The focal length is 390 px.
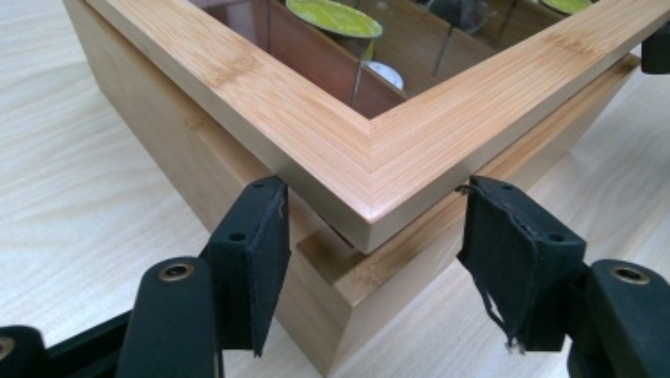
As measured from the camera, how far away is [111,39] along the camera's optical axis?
16.9 cm

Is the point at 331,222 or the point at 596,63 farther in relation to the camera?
the point at 596,63

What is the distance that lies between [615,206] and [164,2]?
0.889ft

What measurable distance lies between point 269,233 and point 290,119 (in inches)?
1.09

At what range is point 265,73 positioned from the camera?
0.10 meters

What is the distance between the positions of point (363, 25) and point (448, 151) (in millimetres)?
143

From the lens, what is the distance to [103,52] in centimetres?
19.0

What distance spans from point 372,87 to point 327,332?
4.16 inches

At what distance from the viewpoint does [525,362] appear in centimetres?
17.0

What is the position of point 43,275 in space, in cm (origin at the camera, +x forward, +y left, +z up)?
(17.1, 12.8, -3.8)

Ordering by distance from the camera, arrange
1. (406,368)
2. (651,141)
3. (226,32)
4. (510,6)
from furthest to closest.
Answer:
(651,141) → (510,6) → (406,368) → (226,32)

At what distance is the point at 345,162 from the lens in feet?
0.27

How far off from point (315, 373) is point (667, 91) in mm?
396

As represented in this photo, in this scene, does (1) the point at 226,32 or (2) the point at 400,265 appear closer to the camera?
(2) the point at 400,265

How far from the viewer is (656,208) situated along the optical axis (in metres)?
0.24

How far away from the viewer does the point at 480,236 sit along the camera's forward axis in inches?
3.43

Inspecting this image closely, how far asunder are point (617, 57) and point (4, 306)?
0.893 feet

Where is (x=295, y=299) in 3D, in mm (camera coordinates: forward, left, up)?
(124, 12, -35)

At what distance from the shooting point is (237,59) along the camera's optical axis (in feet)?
0.36

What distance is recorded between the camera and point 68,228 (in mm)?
187

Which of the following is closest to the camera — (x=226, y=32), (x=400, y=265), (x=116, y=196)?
(x=400, y=265)

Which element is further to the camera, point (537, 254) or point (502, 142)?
point (502, 142)

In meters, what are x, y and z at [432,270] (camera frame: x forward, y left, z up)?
(0.160, -0.041, -0.034)
